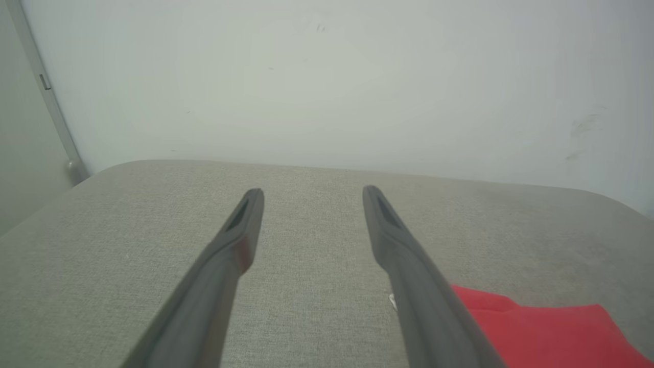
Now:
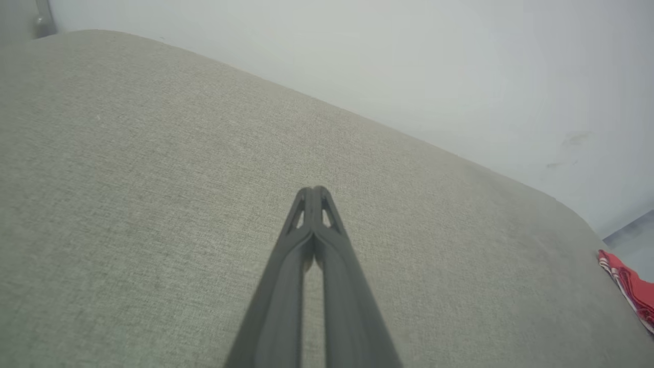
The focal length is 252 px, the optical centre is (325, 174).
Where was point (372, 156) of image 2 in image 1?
hidden
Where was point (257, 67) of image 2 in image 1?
[258, 151]
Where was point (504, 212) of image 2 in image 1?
[528, 232]
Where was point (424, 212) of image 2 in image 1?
[440, 262]
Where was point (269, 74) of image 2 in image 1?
[270, 155]
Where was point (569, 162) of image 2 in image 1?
[589, 148]
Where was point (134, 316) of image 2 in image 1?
out of view
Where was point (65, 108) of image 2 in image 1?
[99, 255]
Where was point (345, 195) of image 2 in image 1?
[356, 268]
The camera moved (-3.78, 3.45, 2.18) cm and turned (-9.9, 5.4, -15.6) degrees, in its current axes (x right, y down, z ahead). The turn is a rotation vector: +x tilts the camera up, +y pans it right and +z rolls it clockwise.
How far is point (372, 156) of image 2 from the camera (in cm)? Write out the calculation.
In image 1: hidden, so can't triangulate
Depth by eye ~ 36.1 cm
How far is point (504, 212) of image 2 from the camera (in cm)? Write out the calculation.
In image 1: (528, 232)
Lens distortion: small
Without the rotation = (528, 232) rotated by (9.9, -5.4, 15.6) degrees = (470, 230)
Shift in x = 470 - 504 = -34 px
Pixels from centre = 470 - 325 = 145 px
Depth = (focal length * move right - pixels from centre * move ahead) / shift = (252 * (-3.78) - 145 * 2.18) / (-34) = (-952.56 - 316.1) / (-34) = -1268.66 / (-34) = 37.3 cm
